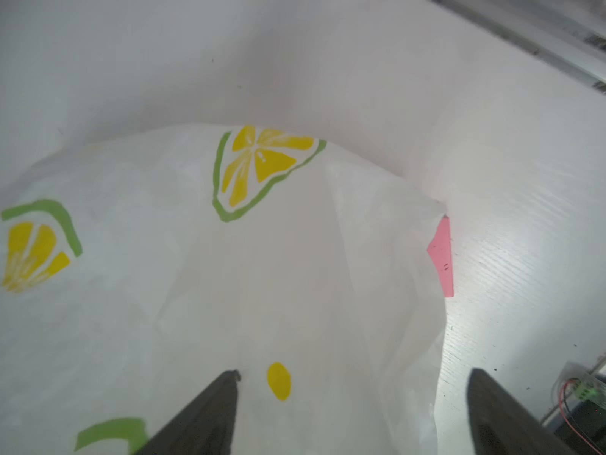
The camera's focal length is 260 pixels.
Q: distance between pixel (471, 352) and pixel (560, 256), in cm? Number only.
10.1
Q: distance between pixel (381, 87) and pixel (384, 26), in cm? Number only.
4.1
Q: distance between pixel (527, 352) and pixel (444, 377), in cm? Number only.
7.1
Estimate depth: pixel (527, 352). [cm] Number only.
18.3
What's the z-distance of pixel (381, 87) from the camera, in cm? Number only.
19.9
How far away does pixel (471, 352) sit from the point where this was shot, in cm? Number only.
20.0
